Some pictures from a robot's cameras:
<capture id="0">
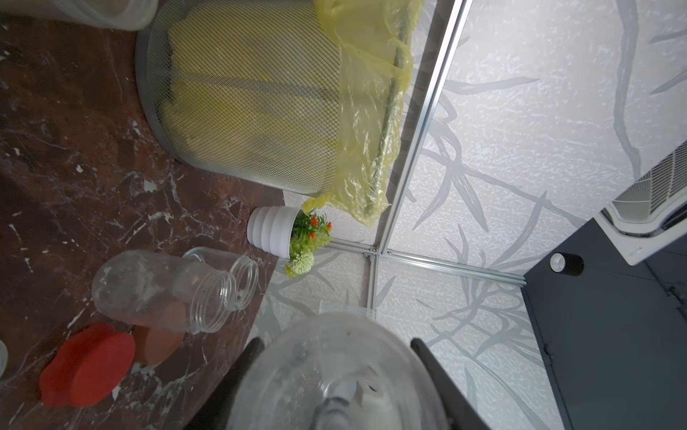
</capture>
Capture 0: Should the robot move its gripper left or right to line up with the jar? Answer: left
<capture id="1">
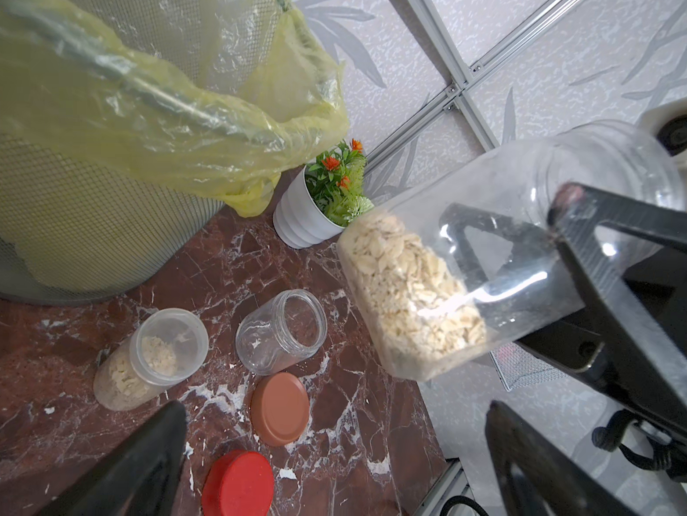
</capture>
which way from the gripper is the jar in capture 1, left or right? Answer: right
